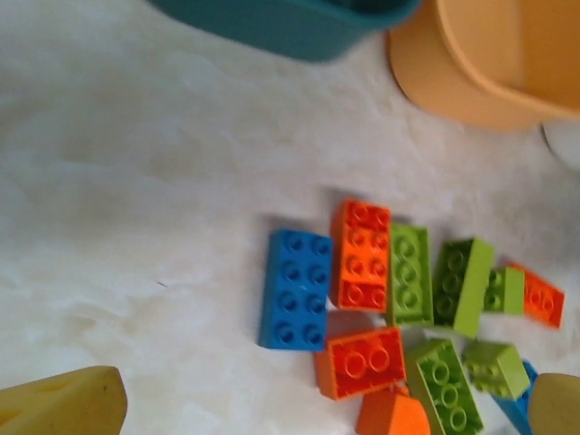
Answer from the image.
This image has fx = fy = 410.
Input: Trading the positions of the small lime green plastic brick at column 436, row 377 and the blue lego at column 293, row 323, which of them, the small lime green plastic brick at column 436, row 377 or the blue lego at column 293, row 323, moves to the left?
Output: The small lime green plastic brick
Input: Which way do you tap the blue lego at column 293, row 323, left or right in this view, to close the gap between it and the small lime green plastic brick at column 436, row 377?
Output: Right
